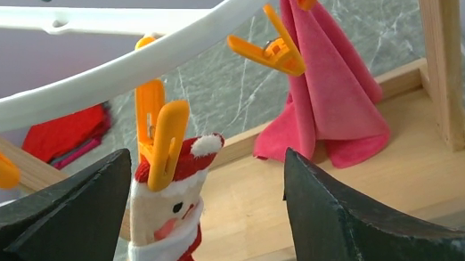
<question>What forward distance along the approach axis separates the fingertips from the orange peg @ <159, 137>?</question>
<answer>1.3 cm.</answer>
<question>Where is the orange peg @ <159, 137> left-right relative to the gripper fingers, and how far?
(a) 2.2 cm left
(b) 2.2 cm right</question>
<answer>a</answer>
